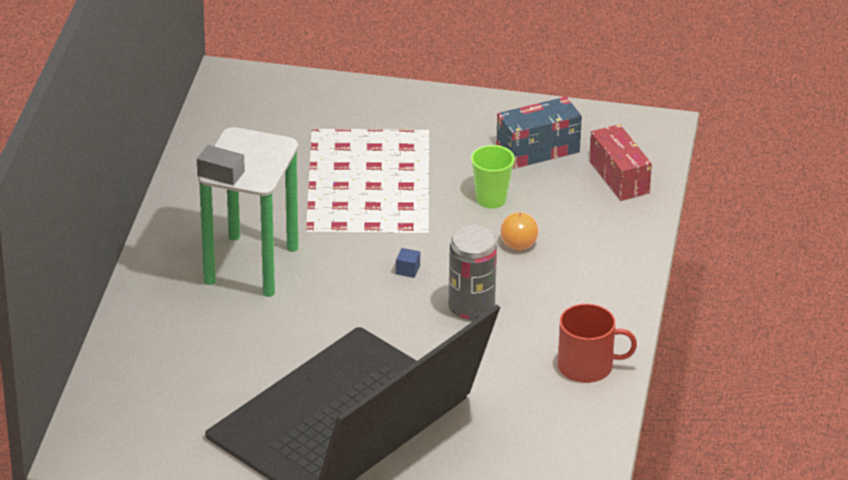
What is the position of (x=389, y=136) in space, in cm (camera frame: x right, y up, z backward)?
(-6.2, 18.5, -535.3)

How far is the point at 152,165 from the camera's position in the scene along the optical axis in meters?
5.236

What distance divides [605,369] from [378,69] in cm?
188.2

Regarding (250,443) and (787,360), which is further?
(787,360)

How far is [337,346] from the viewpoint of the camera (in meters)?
4.881

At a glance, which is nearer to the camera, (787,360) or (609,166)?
(609,166)

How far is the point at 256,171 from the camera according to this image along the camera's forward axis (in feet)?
16.072

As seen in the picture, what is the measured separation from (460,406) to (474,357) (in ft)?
0.399

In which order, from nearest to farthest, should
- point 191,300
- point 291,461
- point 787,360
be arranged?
point 291,461
point 191,300
point 787,360

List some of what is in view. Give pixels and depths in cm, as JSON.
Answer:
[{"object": "jar", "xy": [472, 272], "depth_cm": 488.5}, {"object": "box", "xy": [620, 162], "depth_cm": 518.8}]

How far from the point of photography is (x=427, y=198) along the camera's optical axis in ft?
17.101

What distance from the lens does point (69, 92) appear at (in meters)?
4.618

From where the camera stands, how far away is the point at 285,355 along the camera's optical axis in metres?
4.880

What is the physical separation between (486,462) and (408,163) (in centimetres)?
78.5

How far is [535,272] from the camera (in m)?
5.056

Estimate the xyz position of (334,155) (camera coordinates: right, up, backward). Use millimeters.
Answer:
(-159, 150, -5307)

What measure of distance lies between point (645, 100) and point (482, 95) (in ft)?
3.640

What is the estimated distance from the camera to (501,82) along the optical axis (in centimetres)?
654.6
